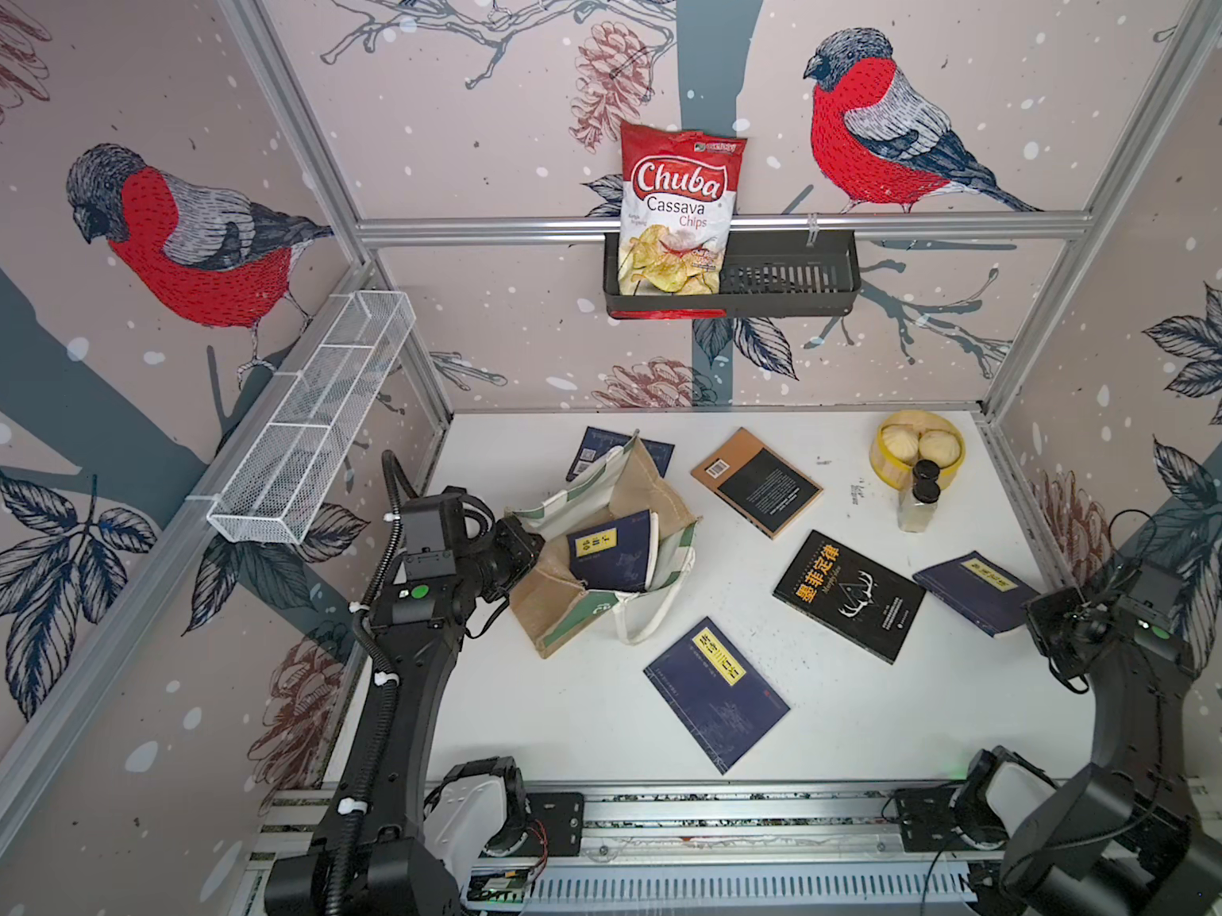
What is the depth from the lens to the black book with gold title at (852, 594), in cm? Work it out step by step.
Edge pixels: (791, 562), (912, 627)
True size: about 21.1 cm
Apparent size = sqrt((912 - 791)^2 + (627 - 562)^2) = 137 px
Focal length: about 580 px
Depth = focal length * true size / apparent size = 580 * 21.1 / 137 = 89.3 cm
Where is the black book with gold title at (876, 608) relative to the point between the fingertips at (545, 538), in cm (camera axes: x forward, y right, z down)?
11.8, 50.1, 12.8
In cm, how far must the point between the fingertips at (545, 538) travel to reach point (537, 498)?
6.3
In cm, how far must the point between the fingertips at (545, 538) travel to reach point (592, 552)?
16.8
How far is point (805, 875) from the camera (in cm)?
71.3
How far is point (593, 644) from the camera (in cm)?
91.5
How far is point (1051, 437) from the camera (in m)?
1.09
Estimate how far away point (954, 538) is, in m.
1.03
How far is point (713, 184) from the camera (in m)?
0.84
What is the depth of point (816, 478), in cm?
111.8
